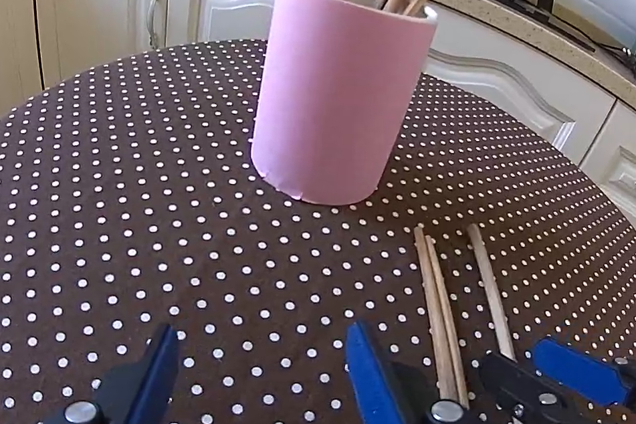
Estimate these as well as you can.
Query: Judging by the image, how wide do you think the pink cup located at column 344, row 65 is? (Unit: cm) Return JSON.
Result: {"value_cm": 7.3}
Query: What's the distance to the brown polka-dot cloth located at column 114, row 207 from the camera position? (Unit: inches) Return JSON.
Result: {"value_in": 7.8}
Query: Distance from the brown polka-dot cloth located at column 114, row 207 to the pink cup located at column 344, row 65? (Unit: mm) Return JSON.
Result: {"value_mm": 129}
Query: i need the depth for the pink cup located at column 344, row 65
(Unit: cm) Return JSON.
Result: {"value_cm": 16.5}
